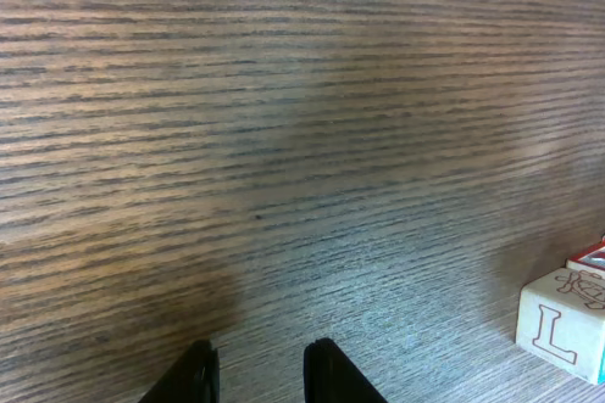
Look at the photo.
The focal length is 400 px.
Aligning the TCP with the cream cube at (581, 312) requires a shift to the right.
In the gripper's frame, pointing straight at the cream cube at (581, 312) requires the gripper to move down.
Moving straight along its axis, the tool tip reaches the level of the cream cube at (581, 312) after 1.7in.
